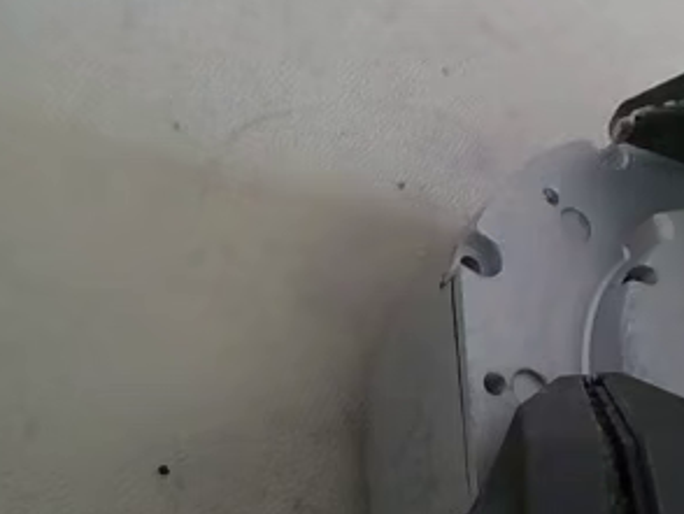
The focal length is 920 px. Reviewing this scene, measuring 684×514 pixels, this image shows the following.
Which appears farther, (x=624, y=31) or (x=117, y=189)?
(x=624, y=31)

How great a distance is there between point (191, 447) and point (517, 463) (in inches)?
2.13

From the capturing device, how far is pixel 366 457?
12.4 cm

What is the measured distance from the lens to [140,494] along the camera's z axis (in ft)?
0.363

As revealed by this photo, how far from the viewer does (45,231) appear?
4.89 inches

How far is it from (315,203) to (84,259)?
3.6cm

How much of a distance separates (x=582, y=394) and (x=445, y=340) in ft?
0.061

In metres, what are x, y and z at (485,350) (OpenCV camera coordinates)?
(0.016, 0.011, 0.103)

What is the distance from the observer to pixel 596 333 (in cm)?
11.0

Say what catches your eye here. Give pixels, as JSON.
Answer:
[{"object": "motor housing", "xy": [405, 510]}]

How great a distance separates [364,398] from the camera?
0.424 feet

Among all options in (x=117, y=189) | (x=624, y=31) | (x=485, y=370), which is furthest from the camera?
(x=624, y=31)

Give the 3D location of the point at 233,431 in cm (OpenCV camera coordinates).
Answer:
(-1.3, 2.2, 11.9)

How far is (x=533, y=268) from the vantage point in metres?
0.113

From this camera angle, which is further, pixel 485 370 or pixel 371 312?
pixel 371 312

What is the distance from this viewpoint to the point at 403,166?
15.7 centimetres

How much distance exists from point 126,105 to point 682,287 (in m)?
0.083

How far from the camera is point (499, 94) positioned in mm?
180
